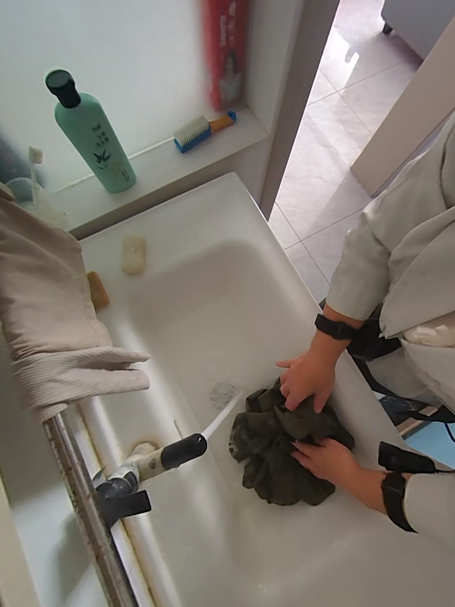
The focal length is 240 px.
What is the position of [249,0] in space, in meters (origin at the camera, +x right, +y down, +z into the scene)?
(0.036, -0.500, 0.400)

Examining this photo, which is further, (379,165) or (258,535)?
(379,165)

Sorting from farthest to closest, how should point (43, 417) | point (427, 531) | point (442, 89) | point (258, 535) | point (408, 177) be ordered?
point (442, 89) → point (258, 535) → point (427, 531) → point (408, 177) → point (43, 417)

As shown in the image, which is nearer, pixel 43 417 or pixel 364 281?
pixel 43 417

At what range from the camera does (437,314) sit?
0.757 ft

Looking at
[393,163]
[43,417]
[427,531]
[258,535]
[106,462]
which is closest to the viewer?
[43,417]

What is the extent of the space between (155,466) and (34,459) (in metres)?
0.147

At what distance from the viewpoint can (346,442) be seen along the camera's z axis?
47.0 cm

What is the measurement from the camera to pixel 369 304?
0.355 metres

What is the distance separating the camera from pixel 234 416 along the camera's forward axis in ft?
1.892

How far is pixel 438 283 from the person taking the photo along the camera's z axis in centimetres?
21.7

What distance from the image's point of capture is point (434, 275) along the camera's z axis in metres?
0.216

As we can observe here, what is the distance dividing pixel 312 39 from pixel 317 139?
1.325 m

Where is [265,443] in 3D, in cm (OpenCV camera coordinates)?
(8.6, 31.6, 54.7)

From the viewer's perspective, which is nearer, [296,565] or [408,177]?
[408,177]

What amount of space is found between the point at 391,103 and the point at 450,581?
87.99 inches

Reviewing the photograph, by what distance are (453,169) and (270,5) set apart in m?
0.469

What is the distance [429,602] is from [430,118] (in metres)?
1.589

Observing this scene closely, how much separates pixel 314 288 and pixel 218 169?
3.180 feet

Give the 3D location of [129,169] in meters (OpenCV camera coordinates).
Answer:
(-0.204, -0.280, 0.506)

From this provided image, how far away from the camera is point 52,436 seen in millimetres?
214

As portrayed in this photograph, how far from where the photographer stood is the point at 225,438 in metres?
0.554

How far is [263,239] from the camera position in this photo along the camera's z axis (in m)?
0.537
